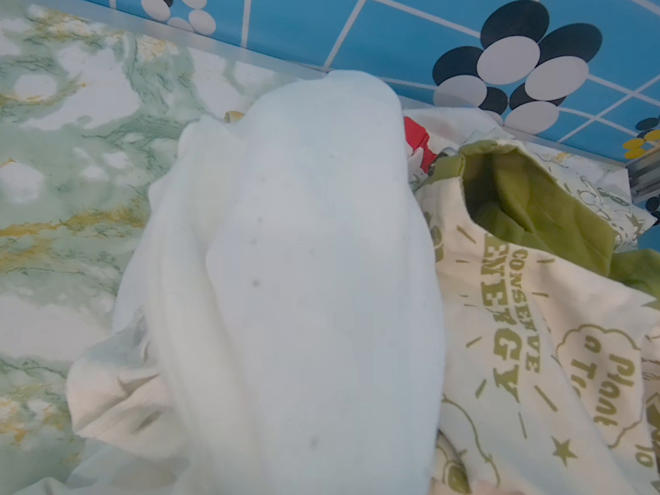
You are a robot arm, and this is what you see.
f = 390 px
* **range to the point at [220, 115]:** 33 cm.
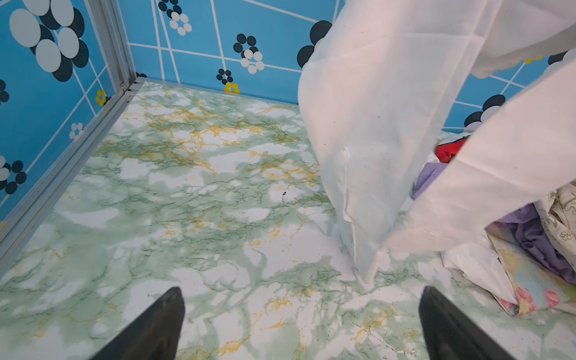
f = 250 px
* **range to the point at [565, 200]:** 37 cm.
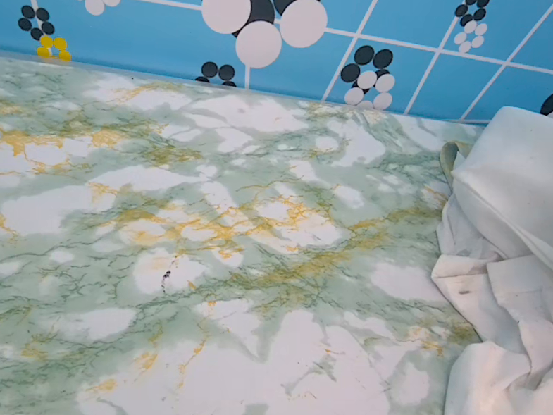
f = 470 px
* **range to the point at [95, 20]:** 52 cm.
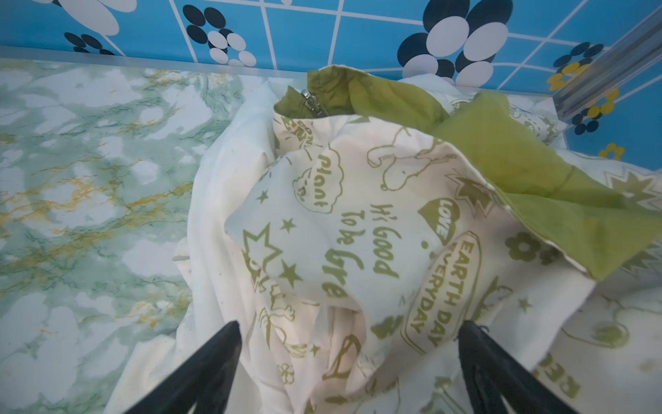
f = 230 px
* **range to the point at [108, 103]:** 30 cm.
